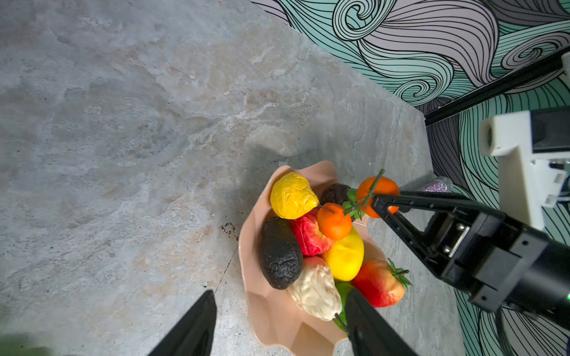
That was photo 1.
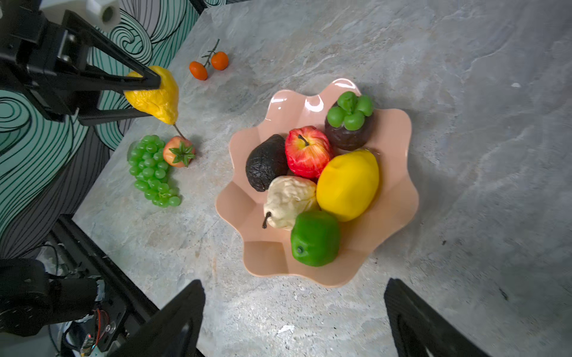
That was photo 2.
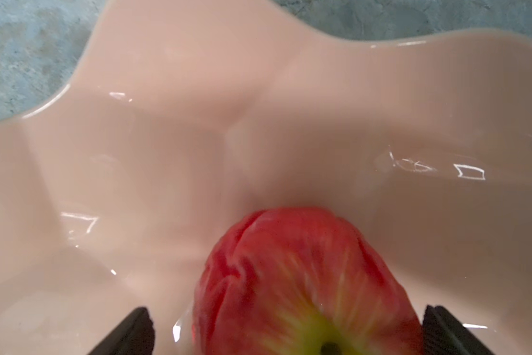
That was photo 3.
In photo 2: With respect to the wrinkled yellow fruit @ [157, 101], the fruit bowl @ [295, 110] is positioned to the right in the frame.
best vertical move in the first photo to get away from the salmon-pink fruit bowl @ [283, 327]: up
